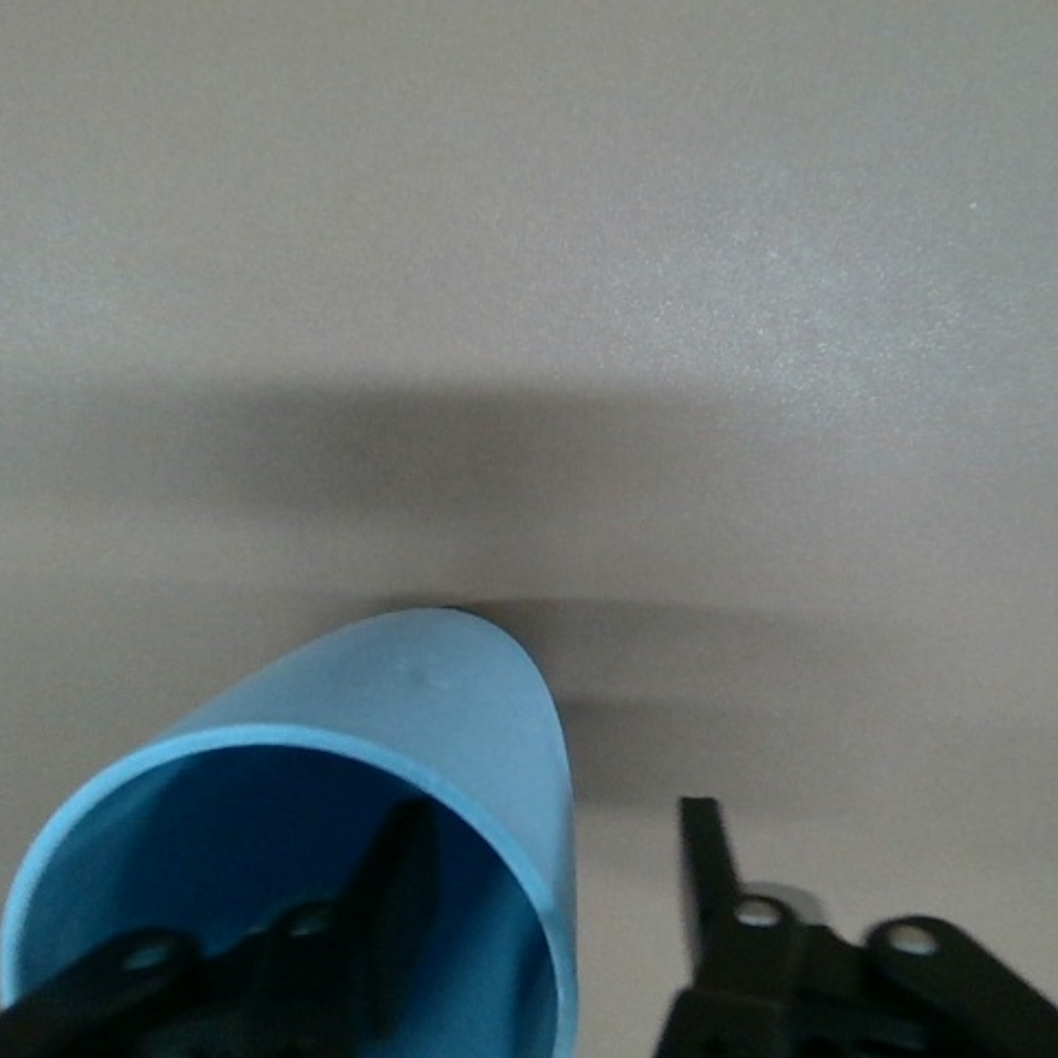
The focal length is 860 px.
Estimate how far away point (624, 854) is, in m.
0.22
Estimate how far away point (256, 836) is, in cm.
17.2
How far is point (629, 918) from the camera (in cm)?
21.9
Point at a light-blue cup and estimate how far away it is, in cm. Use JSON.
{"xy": [245, 814], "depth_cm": 17.1}
